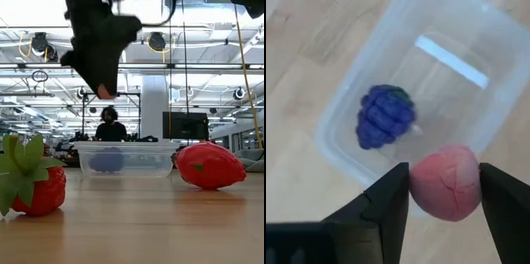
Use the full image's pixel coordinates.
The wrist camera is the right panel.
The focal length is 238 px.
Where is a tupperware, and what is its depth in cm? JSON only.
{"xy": [510, 80], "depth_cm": 23.4}
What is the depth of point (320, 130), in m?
0.243
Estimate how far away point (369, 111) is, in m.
0.199
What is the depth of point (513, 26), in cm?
23.3
